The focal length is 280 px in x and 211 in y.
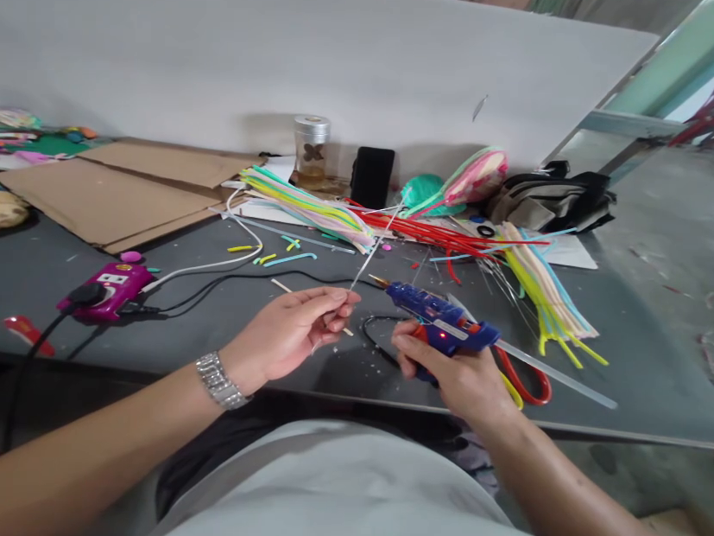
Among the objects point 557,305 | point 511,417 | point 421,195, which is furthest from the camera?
point 421,195

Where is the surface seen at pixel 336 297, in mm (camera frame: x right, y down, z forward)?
(-20, 38, 280)

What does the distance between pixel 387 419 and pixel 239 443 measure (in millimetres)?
218

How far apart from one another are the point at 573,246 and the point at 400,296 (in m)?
0.59

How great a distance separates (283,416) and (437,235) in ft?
1.57

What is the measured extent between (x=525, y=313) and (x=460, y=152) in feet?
1.52

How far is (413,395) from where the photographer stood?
0.36m

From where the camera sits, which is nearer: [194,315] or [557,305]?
[194,315]

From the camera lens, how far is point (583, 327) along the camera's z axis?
0.44 meters

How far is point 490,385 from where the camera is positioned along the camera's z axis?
0.768 feet

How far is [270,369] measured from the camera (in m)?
0.24

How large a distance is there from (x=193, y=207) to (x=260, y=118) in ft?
1.05

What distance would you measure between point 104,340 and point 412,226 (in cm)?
52.7

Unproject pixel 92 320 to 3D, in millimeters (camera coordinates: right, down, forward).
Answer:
(-339, 87, 360)

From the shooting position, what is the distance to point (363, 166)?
561mm

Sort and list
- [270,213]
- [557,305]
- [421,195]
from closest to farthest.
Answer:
[557,305] < [270,213] < [421,195]

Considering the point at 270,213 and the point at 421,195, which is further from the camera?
the point at 421,195

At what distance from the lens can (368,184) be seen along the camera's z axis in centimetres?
57.9

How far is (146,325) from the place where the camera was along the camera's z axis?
1.223ft

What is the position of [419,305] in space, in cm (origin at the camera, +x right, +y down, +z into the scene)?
(5.3, 4.2, 24.5)

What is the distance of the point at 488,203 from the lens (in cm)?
64.7

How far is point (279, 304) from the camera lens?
0.27 meters
